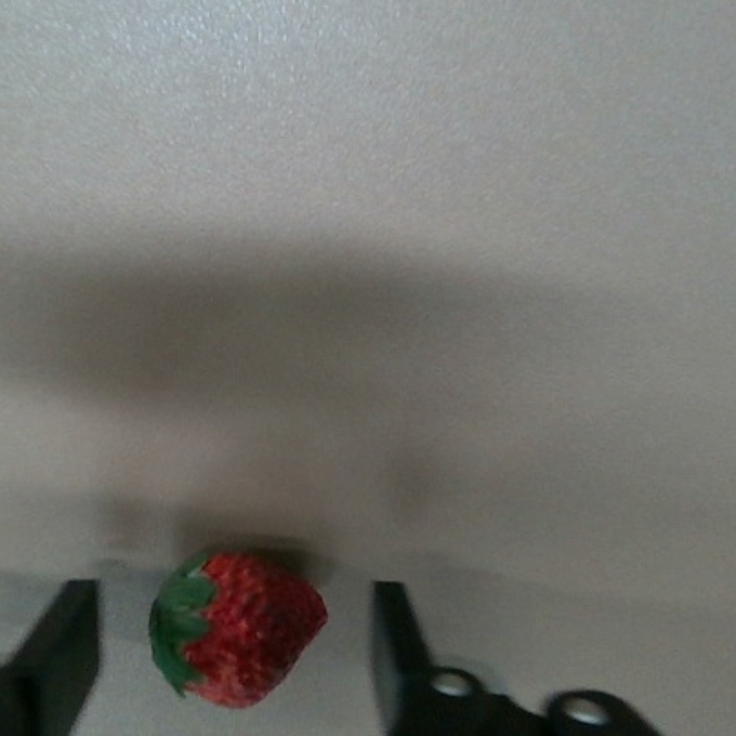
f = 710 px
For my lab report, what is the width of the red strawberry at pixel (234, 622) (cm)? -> 3.0 cm
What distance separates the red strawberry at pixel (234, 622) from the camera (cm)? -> 13.6 cm
